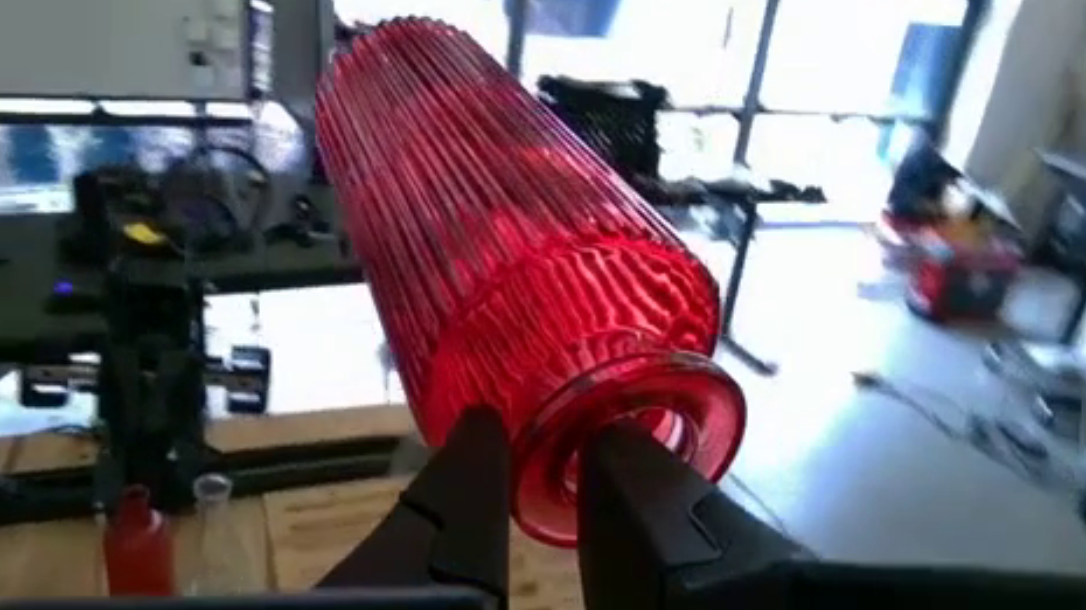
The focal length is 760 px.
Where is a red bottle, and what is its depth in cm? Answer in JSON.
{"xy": [136, 536], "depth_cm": 71.0}
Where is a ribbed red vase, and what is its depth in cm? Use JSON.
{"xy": [547, 297], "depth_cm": 10.5}
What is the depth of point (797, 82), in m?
4.587
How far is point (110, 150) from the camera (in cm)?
329.3
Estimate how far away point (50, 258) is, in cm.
138.8
